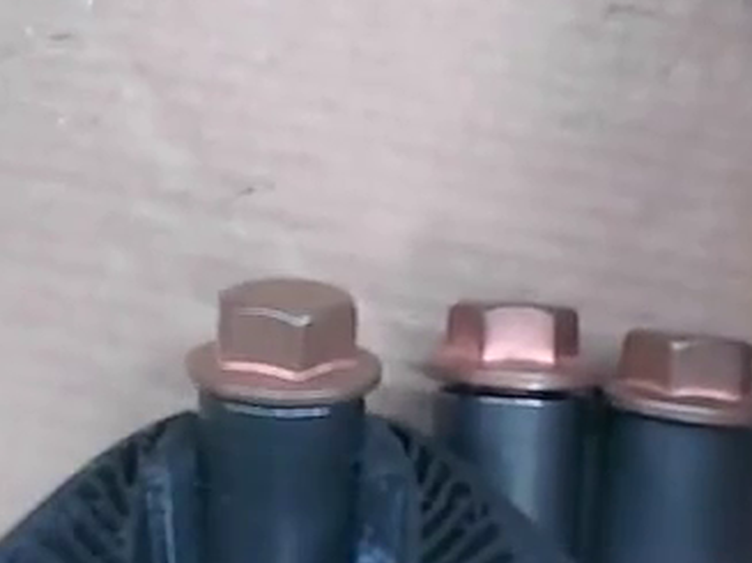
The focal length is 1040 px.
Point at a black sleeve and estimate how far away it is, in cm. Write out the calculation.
Location: (277, 541)
Edges: (197, 550), (356, 556)
Size in pixels = √((356 - 197)² + (556 - 550)²) = 159 px
Physical size ≈ 1.8 cm
Distance = focal length × physical size / size in pixels = 1040 × 1.8 / 159 = 11.8 cm
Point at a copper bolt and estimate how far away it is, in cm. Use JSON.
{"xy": [288, 343], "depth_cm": 11.2}
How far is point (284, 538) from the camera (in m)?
0.11
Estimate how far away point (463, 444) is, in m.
0.14
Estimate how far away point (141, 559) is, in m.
0.10
